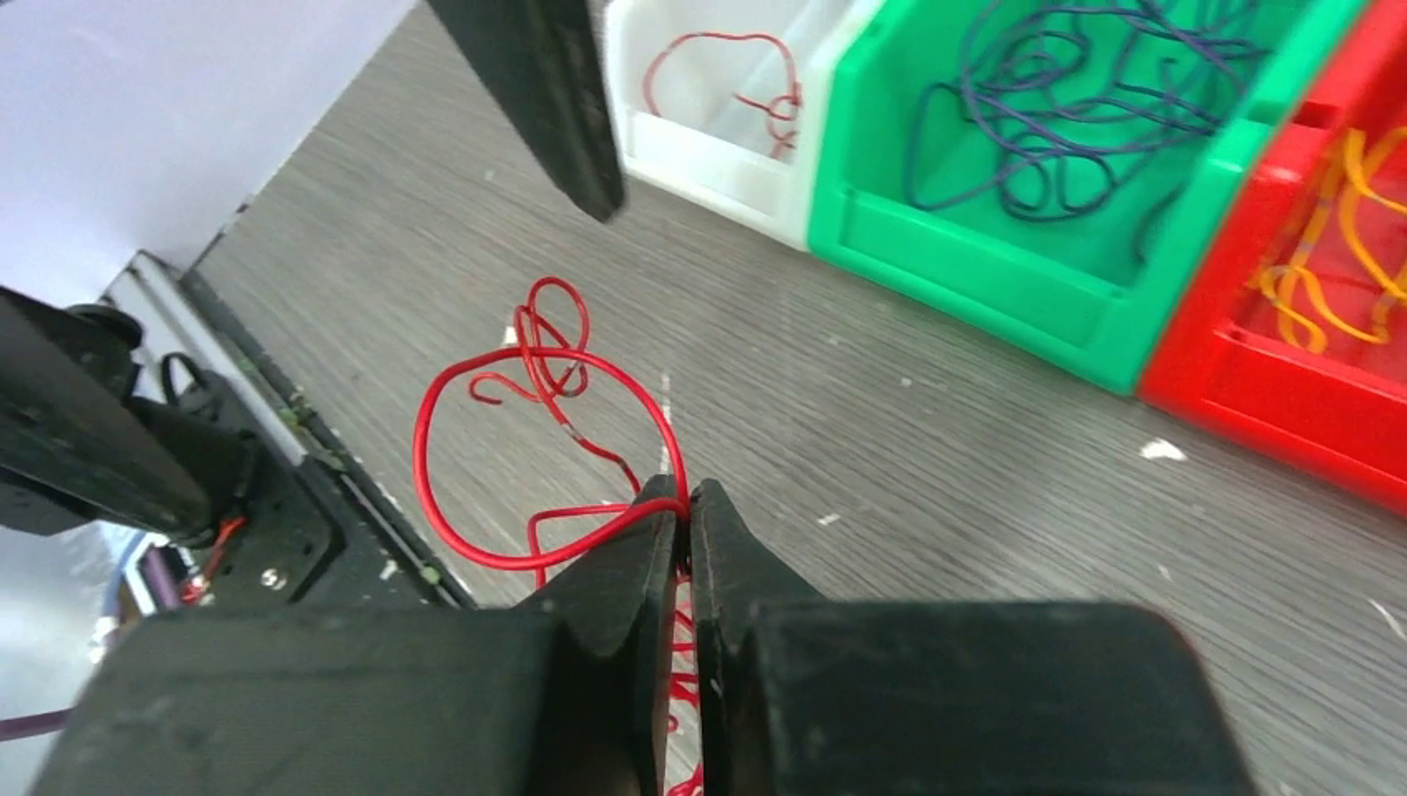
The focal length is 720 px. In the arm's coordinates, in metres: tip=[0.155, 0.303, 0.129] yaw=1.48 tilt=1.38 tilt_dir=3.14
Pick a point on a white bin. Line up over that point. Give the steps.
White bin: at (701, 150)
Going straight down, the gripper lands at: (831, 607)
Error right in the image: about -0.023 m
Error up in the image: about 0.177 m
Image right, in the arm's axes = (cos(yaw), sin(yaw)) = (cos(1.48), sin(1.48)) = (0.091, 0.996)
Image up, in the arm's axes = (-sin(yaw), cos(yaw)) = (-0.996, 0.091)
Move = error right * image right + error up * image up = -0.023 * (0.091, 0.996) + 0.177 * (-0.996, 0.091) = (-0.178, -0.007) m
New position = tip + move = (0.155, 0.303) + (-0.178, -0.007) = (-0.023, 0.296) m
Length of the move = sqrt((-0.178)^2 + (-0.007)^2) = 0.178 m
Lined up already (within 0.02 m)? 0.178 >= 0.02, so no
